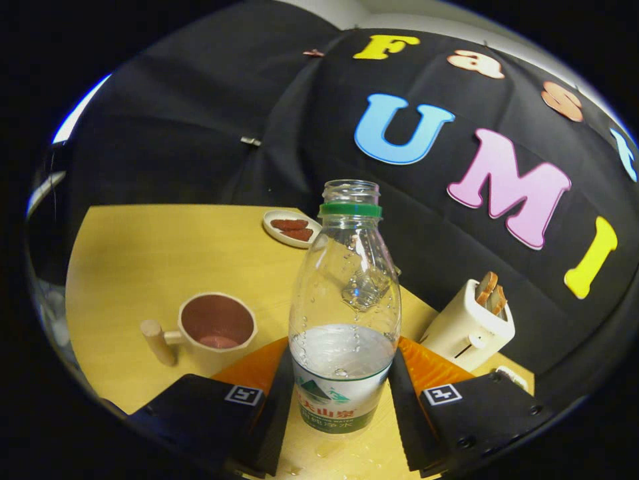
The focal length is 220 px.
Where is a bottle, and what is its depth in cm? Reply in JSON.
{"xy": [346, 299], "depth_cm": 9.6}
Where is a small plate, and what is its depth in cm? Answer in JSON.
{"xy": [277, 214], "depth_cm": 69.5}
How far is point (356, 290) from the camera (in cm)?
9.6
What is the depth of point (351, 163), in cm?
72.1
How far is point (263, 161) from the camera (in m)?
0.958
